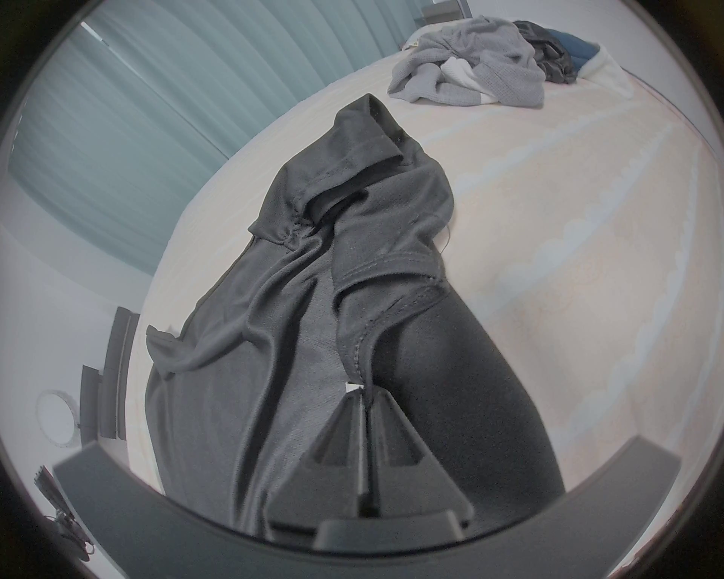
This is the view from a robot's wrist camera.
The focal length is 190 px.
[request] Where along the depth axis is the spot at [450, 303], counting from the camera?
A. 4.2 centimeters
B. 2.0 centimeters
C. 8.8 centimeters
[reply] C
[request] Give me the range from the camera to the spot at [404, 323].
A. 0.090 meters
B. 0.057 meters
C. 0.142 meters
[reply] A
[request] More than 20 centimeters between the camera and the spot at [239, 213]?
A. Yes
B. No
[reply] A
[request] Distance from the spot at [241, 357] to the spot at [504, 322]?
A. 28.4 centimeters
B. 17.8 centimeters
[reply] B
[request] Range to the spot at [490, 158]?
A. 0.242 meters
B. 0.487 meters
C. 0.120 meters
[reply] C
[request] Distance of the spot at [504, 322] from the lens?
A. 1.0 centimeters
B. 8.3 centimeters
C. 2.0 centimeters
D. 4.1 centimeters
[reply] B
